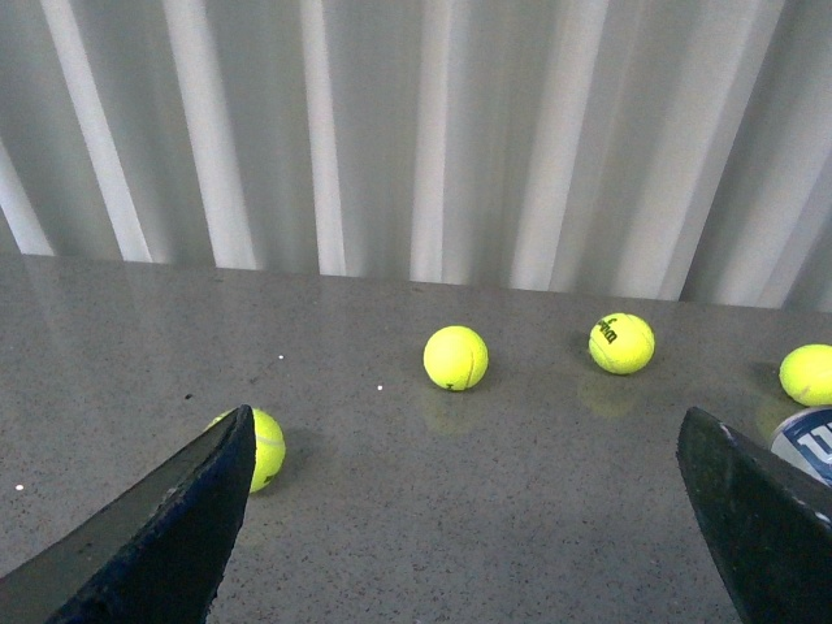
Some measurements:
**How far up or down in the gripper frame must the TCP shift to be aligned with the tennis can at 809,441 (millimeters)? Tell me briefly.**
Estimate: 199 millimeters down.

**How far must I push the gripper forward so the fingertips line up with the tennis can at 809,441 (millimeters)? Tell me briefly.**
About 207 millimeters, forward only.

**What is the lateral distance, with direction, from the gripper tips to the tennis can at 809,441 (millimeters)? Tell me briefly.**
Best guess: 283 millimeters right.

